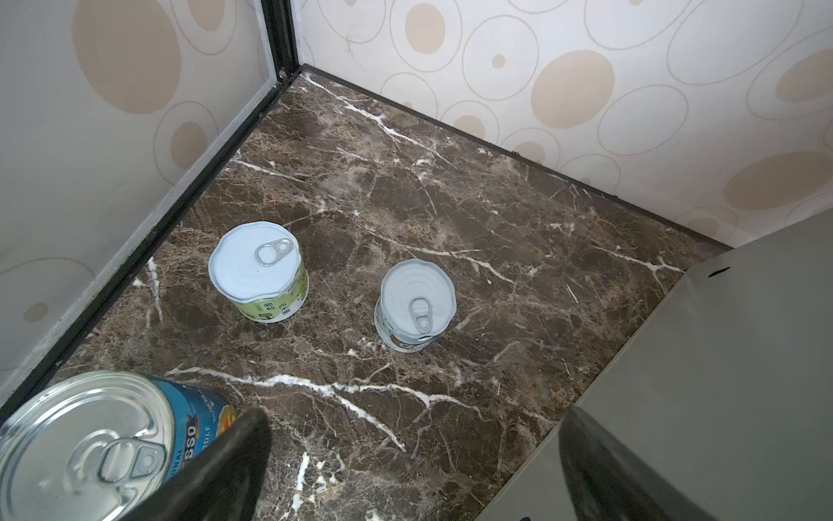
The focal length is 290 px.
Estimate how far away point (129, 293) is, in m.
0.284
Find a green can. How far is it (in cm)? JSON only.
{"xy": [260, 271], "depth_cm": 25.9}
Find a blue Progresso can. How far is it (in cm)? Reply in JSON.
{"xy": [113, 446], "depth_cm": 15.7}
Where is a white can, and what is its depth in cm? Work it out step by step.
Pixel: (416, 305)
Endpoints: (379, 297), (452, 316)
Span in the image = sqrt((452 - 379)^2 + (316 - 297)^2) = 75 px
Real span ≈ 7.1 cm
Depth = focal length * real span / span in the image = 290 * 7.1 / 75 = 27.5 cm
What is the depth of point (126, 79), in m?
0.284
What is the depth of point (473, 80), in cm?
44.4
